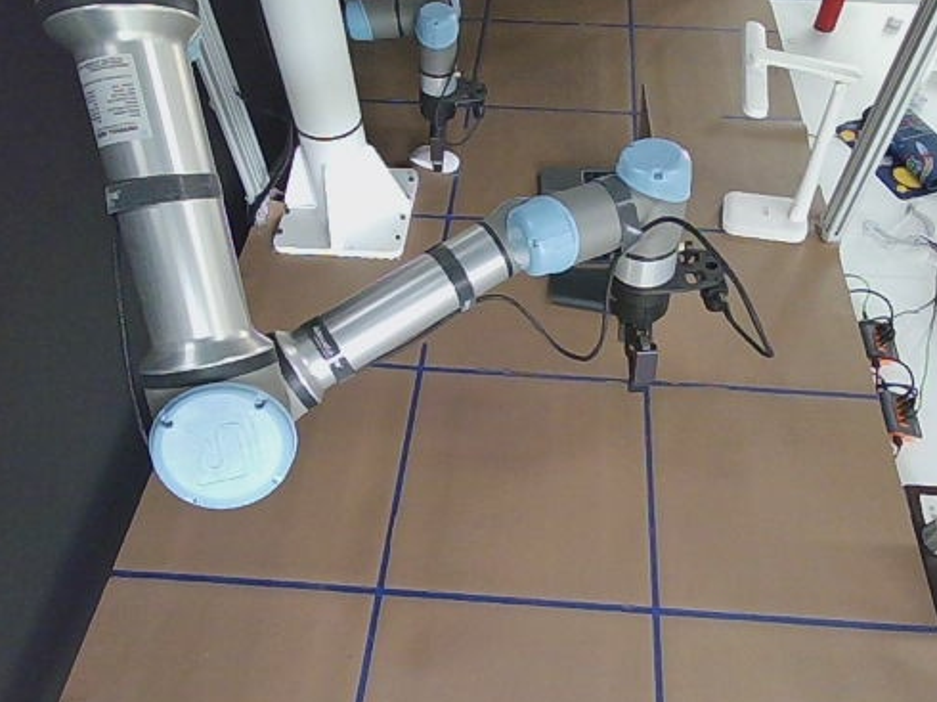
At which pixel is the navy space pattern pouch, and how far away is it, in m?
(915, 159), 1.723 m
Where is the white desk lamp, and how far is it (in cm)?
(740, 213), 145.8 cm
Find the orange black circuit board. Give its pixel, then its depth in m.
(878, 335), 1.380 m
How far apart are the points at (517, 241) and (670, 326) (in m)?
0.652
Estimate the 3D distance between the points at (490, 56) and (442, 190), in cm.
55.3
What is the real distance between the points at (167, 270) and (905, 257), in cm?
153.0
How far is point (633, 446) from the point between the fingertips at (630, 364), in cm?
23.7
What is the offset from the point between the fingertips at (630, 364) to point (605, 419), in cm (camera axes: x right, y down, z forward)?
-0.4, 8.4, 22.8
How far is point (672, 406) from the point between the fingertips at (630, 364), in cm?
27.3
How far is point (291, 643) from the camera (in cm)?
98.3
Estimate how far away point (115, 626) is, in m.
0.999
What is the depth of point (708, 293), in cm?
82.8
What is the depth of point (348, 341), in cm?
77.5
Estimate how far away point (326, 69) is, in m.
1.172
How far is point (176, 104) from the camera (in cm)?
56.7
